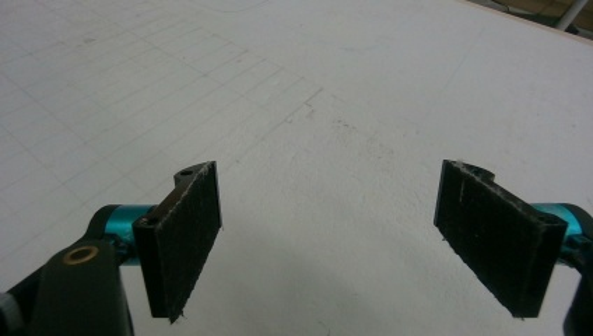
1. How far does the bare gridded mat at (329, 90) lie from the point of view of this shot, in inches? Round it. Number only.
9
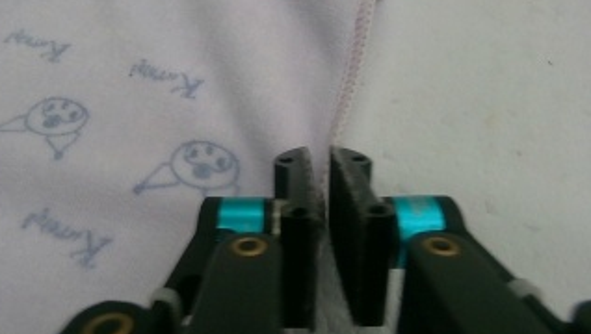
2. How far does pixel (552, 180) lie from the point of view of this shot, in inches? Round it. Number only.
5
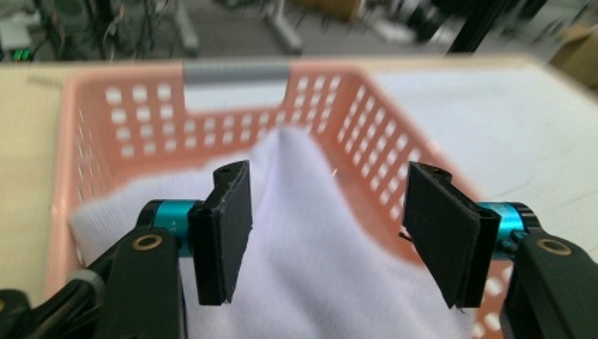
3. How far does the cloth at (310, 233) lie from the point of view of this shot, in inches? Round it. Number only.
9
